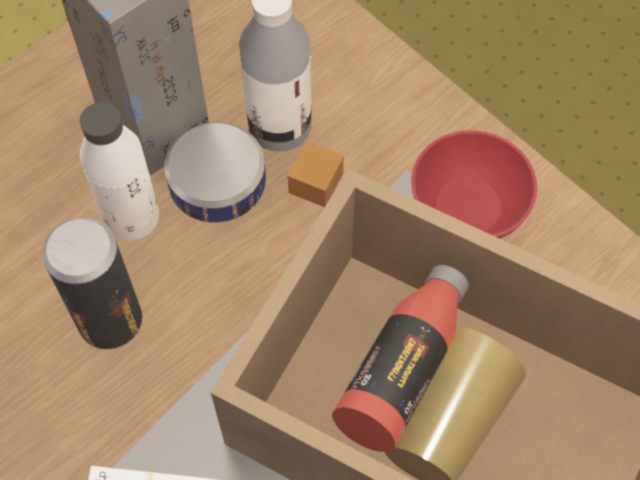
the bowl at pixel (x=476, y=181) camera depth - 0.949 metres.
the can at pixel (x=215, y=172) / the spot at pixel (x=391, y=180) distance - 0.155 metres.
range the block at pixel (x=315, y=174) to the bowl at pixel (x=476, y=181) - 0.141 metres.
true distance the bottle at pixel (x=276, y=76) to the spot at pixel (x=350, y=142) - 0.129 metres.
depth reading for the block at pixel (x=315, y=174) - 0.926 metres.
